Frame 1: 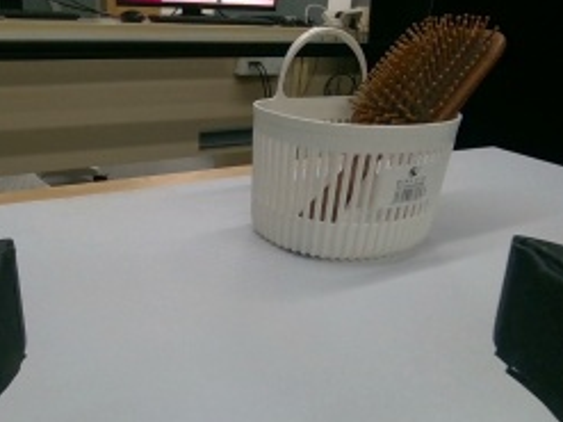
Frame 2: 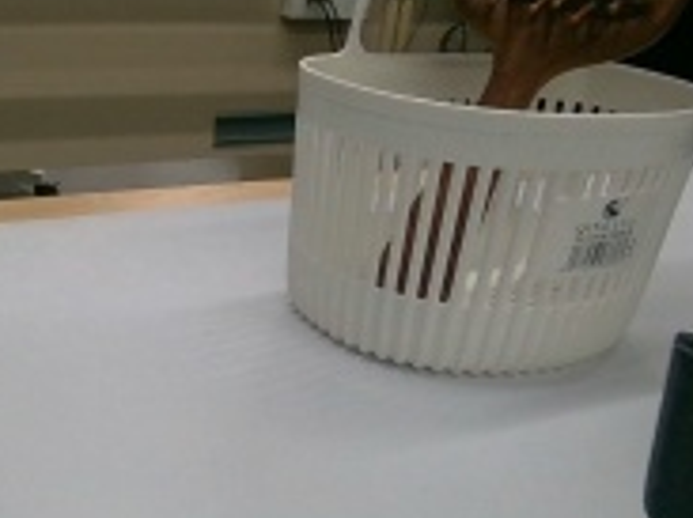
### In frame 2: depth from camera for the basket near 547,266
30.7 centimeters.

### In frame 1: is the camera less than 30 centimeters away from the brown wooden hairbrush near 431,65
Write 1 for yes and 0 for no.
0

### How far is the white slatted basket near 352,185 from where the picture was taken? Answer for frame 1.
34.7 centimeters.

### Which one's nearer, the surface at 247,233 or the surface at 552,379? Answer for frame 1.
The surface at 552,379.

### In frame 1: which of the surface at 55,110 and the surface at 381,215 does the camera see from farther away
The surface at 55,110.

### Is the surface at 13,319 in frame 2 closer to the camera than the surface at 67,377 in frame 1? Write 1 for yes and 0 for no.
0

